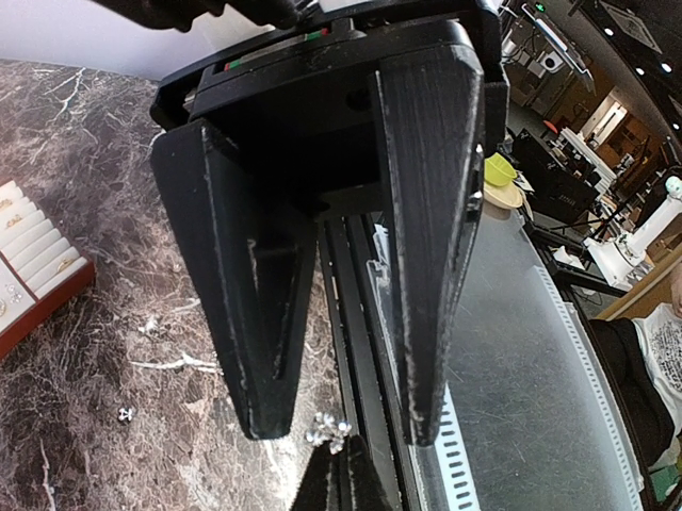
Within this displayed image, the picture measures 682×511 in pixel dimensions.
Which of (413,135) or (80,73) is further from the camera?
(80,73)

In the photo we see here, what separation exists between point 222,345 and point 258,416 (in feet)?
0.063

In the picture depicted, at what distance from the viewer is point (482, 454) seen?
1.041 feet

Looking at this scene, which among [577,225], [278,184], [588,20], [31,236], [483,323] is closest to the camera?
[278,184]

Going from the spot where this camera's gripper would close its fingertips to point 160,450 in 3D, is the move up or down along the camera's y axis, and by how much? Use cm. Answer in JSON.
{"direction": "down", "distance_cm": 8.4}

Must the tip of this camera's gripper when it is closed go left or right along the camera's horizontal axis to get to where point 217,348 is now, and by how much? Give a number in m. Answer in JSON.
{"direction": "left", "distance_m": 0.029}

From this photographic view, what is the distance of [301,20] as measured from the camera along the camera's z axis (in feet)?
0.303

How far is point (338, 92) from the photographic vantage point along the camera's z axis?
0.258ft

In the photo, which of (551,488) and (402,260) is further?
(551,488)

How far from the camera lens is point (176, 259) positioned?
0.328m

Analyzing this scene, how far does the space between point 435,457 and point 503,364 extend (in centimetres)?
18.1

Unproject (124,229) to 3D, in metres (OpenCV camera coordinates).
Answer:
(-0.206, -0.028, 0.322)

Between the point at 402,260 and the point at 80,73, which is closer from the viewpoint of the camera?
the point at 402,260

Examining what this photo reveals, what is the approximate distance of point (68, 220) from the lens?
0.296m

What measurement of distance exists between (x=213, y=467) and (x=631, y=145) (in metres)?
6.367

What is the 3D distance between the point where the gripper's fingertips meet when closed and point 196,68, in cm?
11.9

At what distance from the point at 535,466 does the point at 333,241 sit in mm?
366

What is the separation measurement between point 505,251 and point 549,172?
9.813 feet

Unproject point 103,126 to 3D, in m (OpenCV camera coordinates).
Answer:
(-0.304, -0.175, 0.401)

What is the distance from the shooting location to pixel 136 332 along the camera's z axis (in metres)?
0.265

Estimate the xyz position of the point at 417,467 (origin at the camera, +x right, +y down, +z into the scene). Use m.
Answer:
(0.075, 0.187, 0.283)

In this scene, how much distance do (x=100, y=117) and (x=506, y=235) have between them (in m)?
0.726

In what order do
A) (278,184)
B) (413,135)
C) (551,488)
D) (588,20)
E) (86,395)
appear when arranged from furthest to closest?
(588,20), (551,488), (86,395), (278,184), (413,135)

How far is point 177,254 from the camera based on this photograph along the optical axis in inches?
13.06

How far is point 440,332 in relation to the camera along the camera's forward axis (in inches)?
2.55

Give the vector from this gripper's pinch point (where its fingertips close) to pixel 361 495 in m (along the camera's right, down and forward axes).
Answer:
(0.003, -0.006, -0.029)

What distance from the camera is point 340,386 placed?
0.315 m
